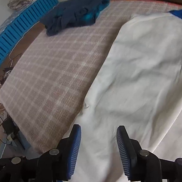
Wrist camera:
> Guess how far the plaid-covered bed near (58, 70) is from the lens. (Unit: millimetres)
364
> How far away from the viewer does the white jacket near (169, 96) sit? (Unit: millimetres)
202
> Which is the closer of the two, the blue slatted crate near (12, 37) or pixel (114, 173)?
pixel (114, 173)
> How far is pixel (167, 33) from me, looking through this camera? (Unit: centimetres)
26.2
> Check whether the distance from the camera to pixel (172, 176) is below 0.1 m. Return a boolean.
true
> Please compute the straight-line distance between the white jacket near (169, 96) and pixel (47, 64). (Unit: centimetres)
36.6
